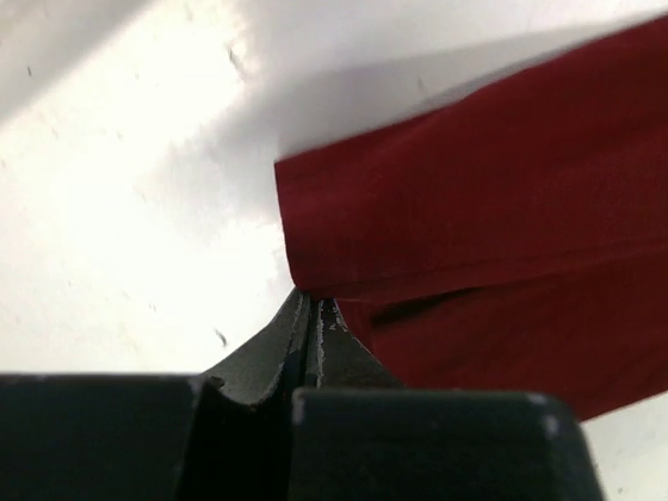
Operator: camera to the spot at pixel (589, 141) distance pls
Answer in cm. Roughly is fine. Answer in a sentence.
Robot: From where the picture was taken, the spot at pixel (589, 141) is about 22 centimetres away.
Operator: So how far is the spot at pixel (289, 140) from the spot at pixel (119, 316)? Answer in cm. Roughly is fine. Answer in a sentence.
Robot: A straight line from the spot at pixel (289, 140) to the spot at pixel (119, 316) would be 13 centimetres long.
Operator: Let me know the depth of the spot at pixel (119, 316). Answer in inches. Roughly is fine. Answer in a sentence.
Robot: The spot at pixel (119, 316) has a depth from the camera of 10 inches.
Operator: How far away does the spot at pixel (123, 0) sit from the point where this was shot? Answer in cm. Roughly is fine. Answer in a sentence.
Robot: Measured from the camera, the spot at pixel (123, 0) is 19 centimetres away.
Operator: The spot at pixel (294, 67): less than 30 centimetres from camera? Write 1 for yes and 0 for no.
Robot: 1
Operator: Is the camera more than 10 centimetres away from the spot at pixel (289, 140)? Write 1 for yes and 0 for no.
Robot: 1
